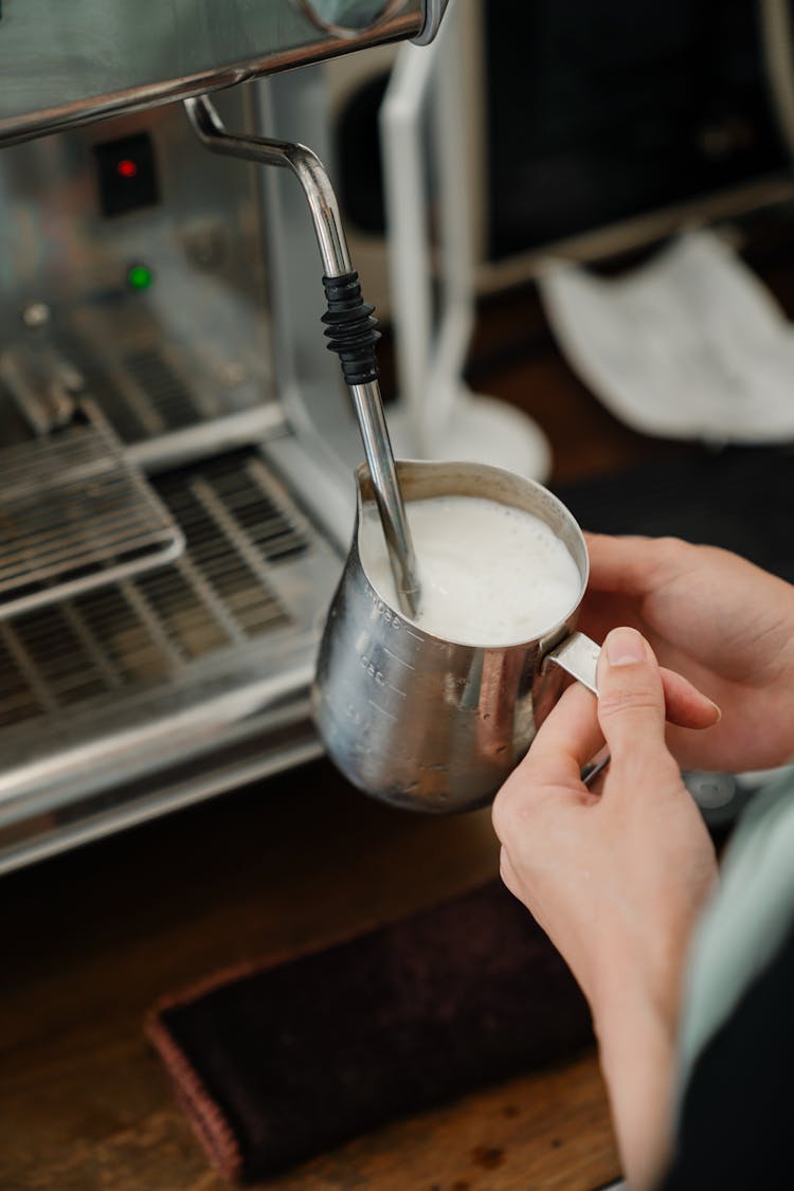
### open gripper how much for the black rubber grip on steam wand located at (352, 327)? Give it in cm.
Close to 1.7 cm.

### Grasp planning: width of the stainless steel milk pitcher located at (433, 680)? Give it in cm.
Looks like 9.5 cm.

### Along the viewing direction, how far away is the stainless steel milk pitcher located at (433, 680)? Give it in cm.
67.5 cm from the camera.

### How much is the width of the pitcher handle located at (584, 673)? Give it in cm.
1.7 cm or so.

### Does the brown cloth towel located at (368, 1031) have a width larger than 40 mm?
yes

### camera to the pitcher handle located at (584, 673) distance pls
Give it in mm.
I'd estimate 680 mm.

